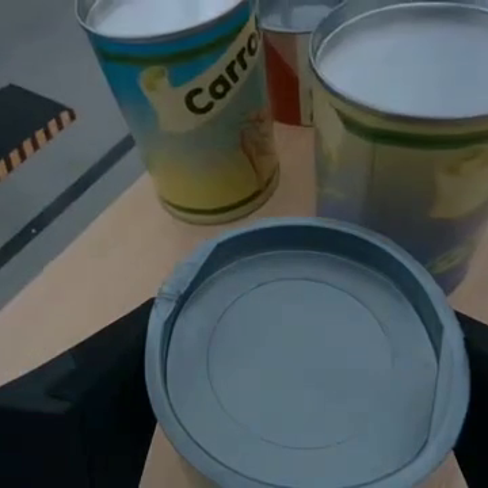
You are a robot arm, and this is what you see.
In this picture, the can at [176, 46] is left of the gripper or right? Left.
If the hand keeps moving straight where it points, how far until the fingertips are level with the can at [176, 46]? ~0.06 metres.
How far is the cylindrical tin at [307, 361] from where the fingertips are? ~0.02 metres.
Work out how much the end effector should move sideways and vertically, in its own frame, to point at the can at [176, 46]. 0.04 metres left, then 0.07 metres up.
